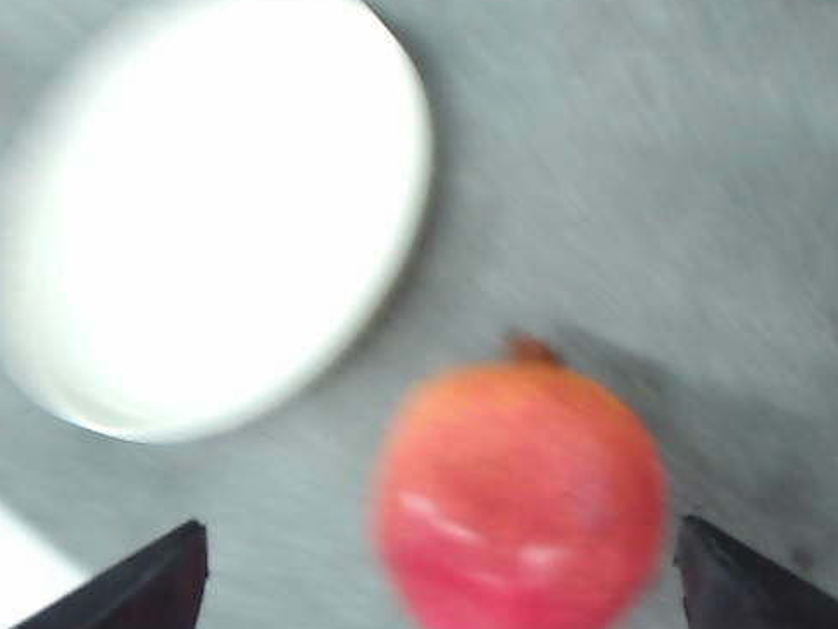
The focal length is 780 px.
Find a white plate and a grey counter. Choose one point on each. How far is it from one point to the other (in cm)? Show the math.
White plate: at (211, 197), depth ≈ 33.9 cm
Grey counter: at (771, 238), depth ≈ 24.0 cm
Difference in the image plane ≈ 20.4 cm
Depth difference = 33.9 - 24.0 = 9.9 cm
Straight-line distance = √(difference in the image plane² + depth difference²) = √(20.4² + 9.9²) = 22.7 cm
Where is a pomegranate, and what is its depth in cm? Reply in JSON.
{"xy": [519, 512], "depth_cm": 17.6}
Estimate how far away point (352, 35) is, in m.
0.32
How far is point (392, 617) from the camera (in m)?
0.26
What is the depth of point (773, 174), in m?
0.24
